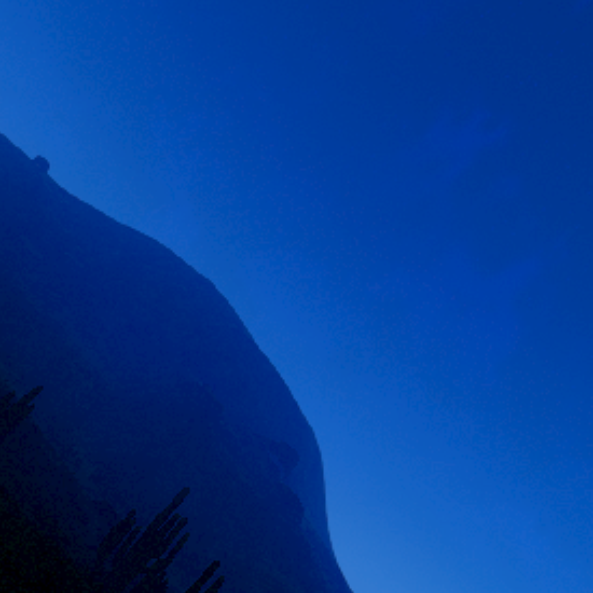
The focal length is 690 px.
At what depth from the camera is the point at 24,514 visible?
25630 mm

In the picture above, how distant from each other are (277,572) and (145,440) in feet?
57.9

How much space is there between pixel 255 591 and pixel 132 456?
16.5m

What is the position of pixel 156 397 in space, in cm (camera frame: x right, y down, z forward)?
(-1620, 1197, 7799)

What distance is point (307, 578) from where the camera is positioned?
71086 mm

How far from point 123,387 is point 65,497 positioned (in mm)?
35400

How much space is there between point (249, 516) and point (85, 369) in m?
22.9

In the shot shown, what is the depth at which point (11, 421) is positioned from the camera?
105ft

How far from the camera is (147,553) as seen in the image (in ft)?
98.1

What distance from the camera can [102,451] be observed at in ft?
206

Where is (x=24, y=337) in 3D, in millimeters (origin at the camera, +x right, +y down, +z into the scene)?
(-27273, 4438, 66210)

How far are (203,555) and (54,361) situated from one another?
23976 millimetres

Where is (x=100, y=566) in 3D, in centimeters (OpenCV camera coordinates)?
(-869, 1203, 2976)

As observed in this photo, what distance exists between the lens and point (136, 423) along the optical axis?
70366 millimetres

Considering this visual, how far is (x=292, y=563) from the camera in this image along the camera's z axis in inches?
2778

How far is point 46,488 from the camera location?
132ft

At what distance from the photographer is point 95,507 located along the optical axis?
151ft
